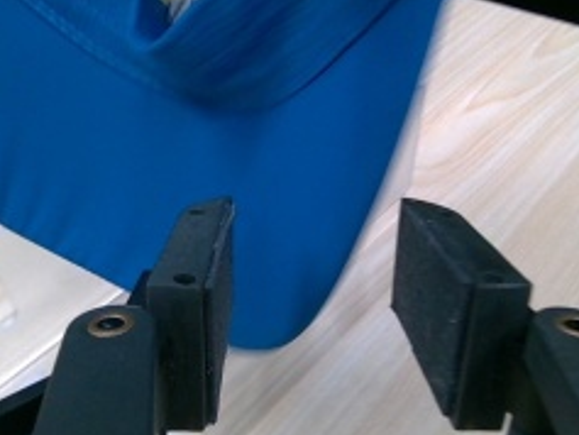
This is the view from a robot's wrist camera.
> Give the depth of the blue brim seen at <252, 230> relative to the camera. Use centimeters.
~16.4 cm
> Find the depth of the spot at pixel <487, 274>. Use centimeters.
~8.1 cm
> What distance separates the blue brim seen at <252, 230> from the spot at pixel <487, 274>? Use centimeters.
~9.3 cm
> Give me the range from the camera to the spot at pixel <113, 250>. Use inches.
~6.8 in
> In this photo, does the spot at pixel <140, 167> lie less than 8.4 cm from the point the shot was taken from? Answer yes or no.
no
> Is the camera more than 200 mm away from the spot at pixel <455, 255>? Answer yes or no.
no
